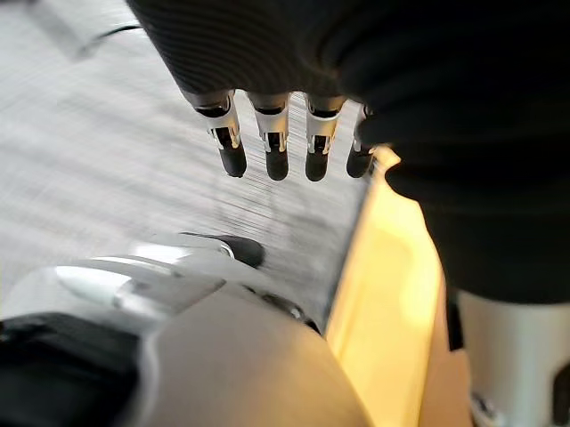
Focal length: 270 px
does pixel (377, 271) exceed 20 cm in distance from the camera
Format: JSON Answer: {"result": true}
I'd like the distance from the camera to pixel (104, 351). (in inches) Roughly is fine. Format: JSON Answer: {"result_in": 3}
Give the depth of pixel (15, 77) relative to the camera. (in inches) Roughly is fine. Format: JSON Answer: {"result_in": 20}
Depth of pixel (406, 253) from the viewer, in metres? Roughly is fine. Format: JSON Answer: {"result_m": 0.44}
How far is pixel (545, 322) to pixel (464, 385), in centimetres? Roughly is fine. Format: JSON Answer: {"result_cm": 35}
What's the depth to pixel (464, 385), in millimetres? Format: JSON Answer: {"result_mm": 329}
